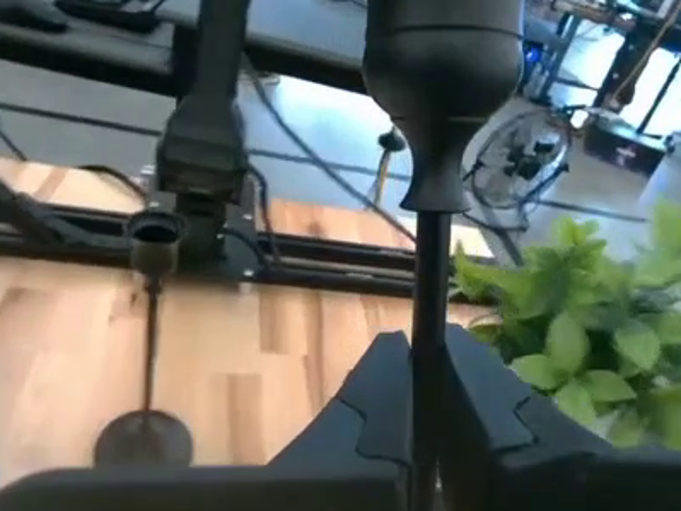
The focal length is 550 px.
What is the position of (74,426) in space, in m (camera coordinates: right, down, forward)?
(-0.199, 0.128, 0.418)

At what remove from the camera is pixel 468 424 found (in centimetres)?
7.0

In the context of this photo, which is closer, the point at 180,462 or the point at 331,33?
the point at 180,462

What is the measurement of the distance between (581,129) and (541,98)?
428 mm

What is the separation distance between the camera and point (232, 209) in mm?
632

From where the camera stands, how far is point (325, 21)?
1034 millimetres

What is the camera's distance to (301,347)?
542mm

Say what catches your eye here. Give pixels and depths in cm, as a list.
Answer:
- slim black holder (442, 48): 8.5 cm

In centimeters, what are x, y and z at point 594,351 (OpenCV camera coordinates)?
(11.6, 4.3, 24.5)

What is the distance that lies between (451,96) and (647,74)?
4977mm

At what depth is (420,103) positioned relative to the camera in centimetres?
8.8

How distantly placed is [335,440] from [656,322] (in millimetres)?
216

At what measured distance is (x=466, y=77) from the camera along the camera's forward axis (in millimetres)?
86

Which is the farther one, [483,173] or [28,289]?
[483,173]

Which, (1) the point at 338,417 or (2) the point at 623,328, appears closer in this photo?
(1) the point at 338,417

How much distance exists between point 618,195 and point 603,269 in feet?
11.830

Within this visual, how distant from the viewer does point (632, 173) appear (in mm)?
3848

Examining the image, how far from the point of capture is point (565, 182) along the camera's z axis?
11.075 feet
